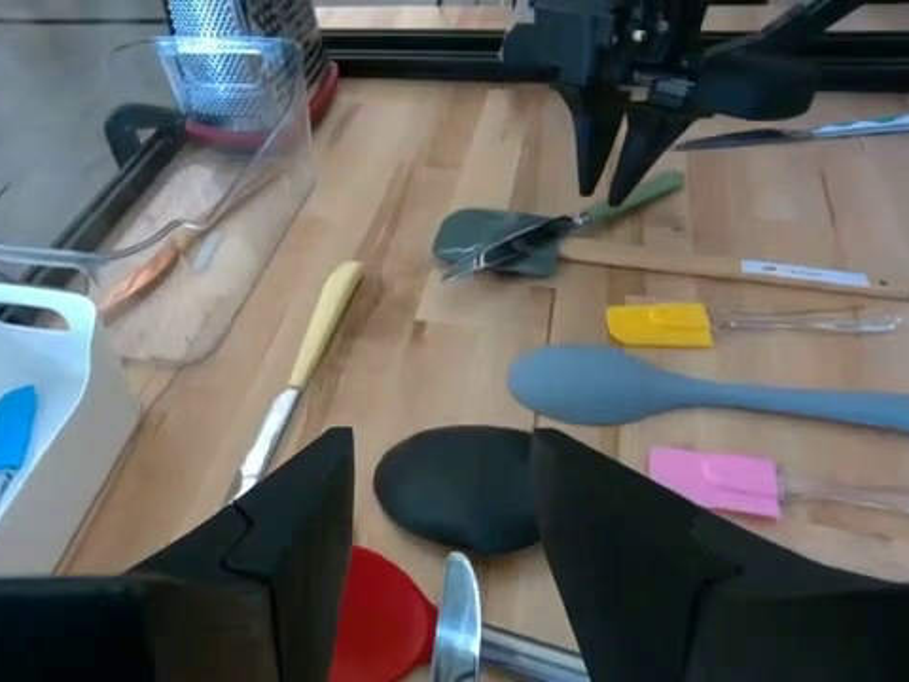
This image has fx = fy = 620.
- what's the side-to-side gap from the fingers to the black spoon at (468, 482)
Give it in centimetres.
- Something like 2.9 centimetres to the right.
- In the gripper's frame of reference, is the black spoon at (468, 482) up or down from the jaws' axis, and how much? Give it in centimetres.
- Shift 11.1 centimetres down.
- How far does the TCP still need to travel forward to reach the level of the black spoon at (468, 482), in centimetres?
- 16.6 centimetres.
